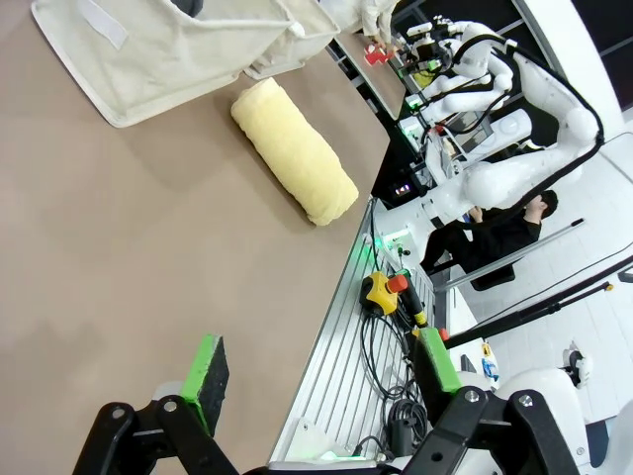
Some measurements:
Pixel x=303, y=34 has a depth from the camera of 52.5 cm.
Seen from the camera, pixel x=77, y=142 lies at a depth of 26.6 cm.
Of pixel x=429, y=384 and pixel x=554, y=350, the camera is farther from pixel x=554, y=350.
